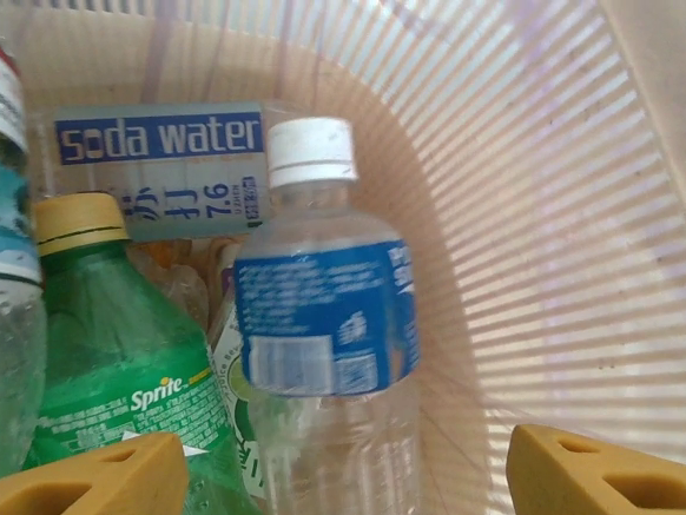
To center on the green Sprite bottle seen at x=120, y=390, the arm must translate left.
